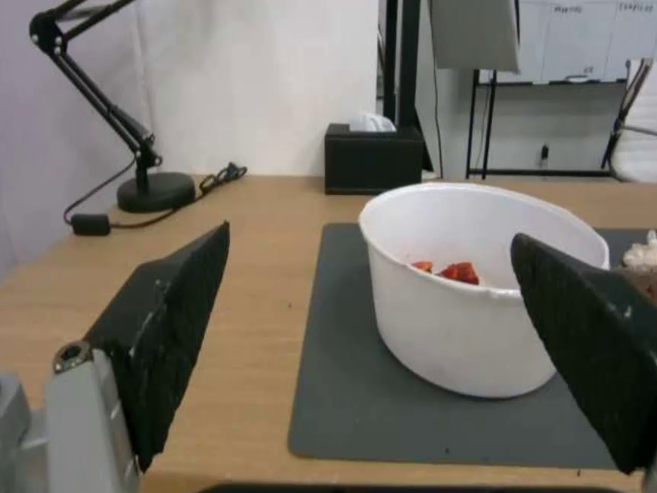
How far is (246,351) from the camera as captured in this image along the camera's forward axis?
387 mm

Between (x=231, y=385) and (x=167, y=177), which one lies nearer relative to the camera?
(x=231, y=385)

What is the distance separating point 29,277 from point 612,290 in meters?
0.65

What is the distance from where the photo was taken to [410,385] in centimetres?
33.7

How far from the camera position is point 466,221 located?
18.04 inches

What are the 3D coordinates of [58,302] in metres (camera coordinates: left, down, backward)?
(0.336, 0.053, -0.463)

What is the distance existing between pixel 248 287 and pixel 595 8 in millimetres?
3162

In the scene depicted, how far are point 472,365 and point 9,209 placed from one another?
3.746 feet

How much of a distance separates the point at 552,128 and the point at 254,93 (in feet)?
9.63

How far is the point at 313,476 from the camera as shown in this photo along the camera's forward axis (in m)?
0.27

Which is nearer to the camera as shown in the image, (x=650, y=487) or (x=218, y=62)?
(x=650, y=487)

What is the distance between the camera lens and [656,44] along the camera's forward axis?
2.59 m

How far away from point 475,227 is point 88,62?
2.826 feet

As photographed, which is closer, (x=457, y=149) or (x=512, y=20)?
(x=512, y=20)

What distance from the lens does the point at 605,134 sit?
9.550 feet

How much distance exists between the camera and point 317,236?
61.3cm

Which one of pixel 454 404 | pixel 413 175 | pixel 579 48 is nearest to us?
pixel 454 404

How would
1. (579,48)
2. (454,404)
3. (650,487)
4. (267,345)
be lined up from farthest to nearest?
(579,48) > (267,345) > (454,404) > (650,487)

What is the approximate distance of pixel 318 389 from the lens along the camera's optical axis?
33.9 cm

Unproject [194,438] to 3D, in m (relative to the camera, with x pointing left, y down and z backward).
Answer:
(0.109, 0.118, -0.301)

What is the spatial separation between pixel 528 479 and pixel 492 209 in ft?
0.82

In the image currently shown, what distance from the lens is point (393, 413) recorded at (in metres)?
0.31

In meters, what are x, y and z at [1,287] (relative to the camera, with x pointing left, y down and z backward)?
(0.432, 0.041, -0.493)
